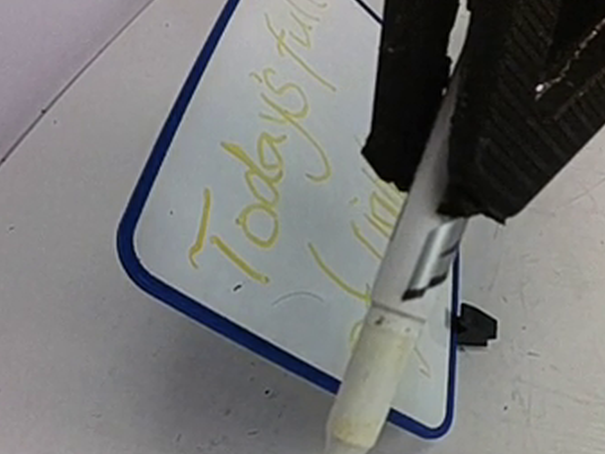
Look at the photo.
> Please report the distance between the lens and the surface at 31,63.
73.1 cm
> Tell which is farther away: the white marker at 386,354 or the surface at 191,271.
The surface at 191,271
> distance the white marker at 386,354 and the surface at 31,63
77.8 cm
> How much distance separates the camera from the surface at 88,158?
62.4 cm
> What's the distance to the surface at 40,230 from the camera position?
56.5 cm
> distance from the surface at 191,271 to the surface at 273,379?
17.3 cm
